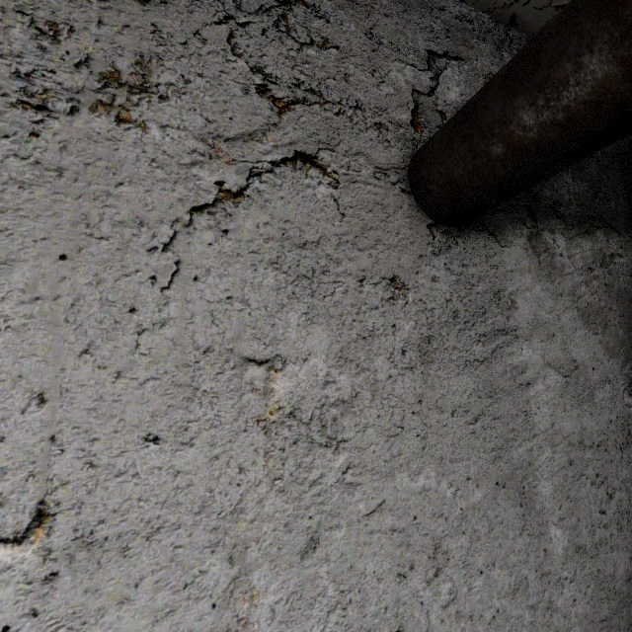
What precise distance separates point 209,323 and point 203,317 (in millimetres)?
37

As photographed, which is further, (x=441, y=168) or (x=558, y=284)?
(x=558, y=284)

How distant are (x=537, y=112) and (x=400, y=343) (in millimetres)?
1201

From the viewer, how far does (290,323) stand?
1.57 meters

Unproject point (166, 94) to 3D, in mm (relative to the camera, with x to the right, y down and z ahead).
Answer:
(-729, -1080, 1539)

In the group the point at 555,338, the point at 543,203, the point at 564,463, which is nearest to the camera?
the point at 564,463

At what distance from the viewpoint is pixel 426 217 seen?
80.0 inches

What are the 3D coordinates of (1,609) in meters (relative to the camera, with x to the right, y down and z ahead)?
(-1.03, 0.96, 1.03)

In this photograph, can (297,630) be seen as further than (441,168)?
No

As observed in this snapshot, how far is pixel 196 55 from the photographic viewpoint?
163cm

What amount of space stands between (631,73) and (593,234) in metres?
2.11

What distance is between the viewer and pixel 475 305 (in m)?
2.06

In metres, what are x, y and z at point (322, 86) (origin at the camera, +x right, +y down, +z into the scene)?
(0.04, -1.39, 1.91)

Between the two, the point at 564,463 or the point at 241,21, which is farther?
the point at 564,463

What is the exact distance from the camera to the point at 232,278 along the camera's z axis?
4.93 feet

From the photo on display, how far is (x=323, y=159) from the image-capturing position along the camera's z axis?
1.82 m

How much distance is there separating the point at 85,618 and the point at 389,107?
9.60ft

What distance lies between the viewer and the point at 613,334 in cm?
258

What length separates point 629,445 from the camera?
241cm

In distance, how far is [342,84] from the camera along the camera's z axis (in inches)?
77.4

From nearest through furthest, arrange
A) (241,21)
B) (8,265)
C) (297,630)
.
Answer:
(8,265) → (297,630) → (241,21)

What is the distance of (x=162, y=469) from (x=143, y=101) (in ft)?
5.44

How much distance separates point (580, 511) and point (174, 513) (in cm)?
251
